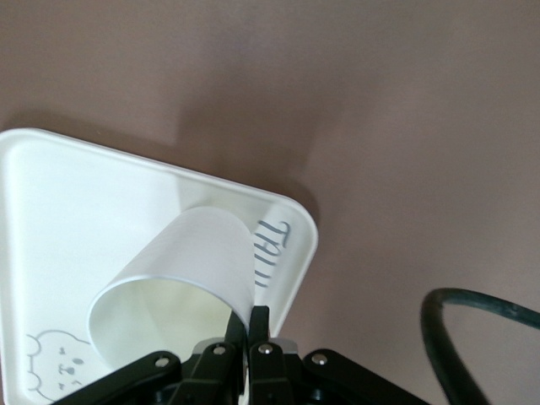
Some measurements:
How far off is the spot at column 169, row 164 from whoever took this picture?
215mm

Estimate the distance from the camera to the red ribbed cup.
I don't see any red ribbed cup in this image.

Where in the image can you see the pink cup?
There isn't a pink cup in this view.

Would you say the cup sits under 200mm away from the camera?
yes

